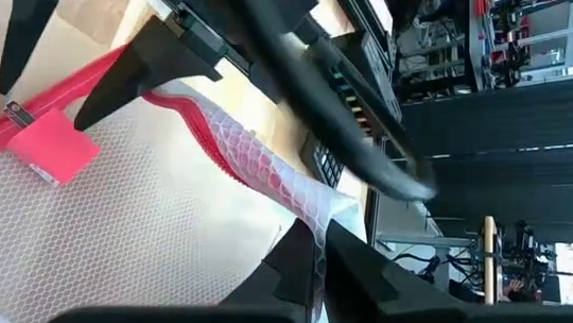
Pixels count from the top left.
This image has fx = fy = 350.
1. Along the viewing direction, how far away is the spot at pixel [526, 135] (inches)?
105.3 inches.
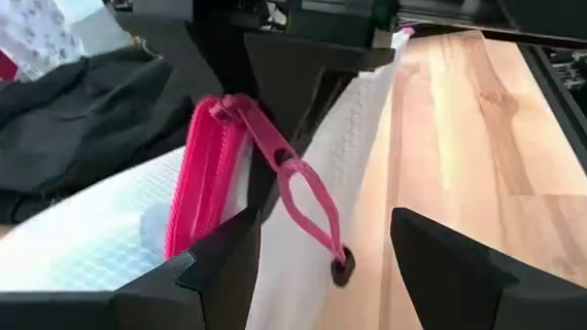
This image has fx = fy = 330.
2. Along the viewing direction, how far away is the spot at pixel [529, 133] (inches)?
11.2 inches.
